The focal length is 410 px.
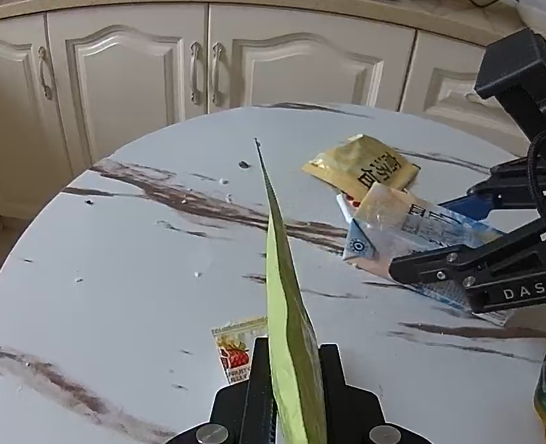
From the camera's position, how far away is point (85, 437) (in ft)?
0.530

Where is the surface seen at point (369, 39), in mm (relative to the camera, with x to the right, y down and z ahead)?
(175, -344, 702)

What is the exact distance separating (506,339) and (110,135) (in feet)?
3.106

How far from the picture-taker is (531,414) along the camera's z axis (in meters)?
0.180

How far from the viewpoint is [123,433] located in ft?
0.545

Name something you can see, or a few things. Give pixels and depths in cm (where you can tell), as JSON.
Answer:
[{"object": "small red-and-white sachet", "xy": [236, 349], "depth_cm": 18.6}, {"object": "round marble table", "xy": [133, 316], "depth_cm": 22.0}, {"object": "thin light-green bag", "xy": [292, 316]}]

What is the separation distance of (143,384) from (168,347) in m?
0.026

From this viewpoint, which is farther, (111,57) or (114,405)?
(111,57)

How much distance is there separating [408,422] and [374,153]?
0.226 metres

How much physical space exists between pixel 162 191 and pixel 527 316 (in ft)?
0.929

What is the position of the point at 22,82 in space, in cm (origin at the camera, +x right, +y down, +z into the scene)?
(-63.6, -36.2, 86.2)

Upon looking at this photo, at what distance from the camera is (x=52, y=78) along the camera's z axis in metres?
0.849

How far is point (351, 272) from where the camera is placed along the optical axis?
0.259m

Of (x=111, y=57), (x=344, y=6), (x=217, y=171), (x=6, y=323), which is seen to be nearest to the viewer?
(x=6, y=323)

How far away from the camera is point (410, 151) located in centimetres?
38.9

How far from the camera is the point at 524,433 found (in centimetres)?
17.1

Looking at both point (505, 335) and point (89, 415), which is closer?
point (89, 415)

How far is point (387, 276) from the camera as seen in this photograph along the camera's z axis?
0.256 metres
